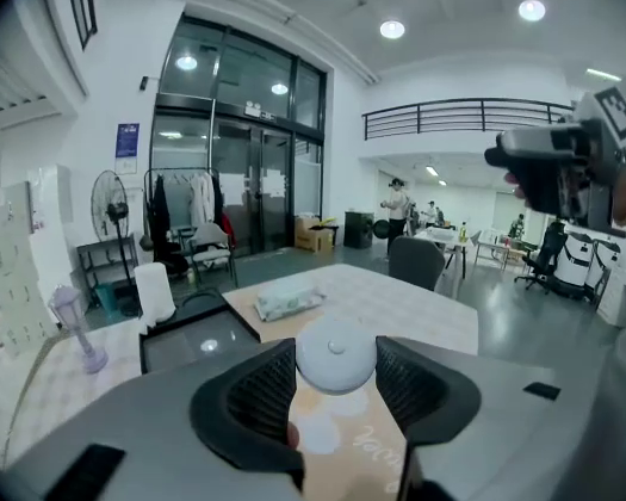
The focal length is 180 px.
(1) What's the distance to the surface at (426, 144) from the camera position? In metres, please.
Solution: Approx. 3.6 m.
(2) what is distance of the surface at (217, 122) to the camera
In metres, please.
Solution: Approx. 2.6 m.
(3) Please report the distance between the lens and the surface at (360, 218). In metres, please.
Solution: Approx. 4.2 m.
(4) How far does the camera sit from the surface at (318, 110)? In metres, please.
Solution: Approx. 4.0 m.
(5) I need the actual distance from the surface at (217, 122) to the surface at (360, 218), not the on-screen one. In metres, please.
Solution: Approx. 3.5 m.
(6) The surface at (223, 334) and the surface at (318, 110): distance? In metres, please.
Solution: Approx. 5.3 m.
(7) How far does the surface at (223, 334) lie from the point of view of this shot? In metres, please.
Solution: Approx. 0.3 m.
(8) Could you tell me how far apart the surface at (245, 119) and the surface at (426, 144) really are? In metres, please.
Solution: Approx. 4.2 m.
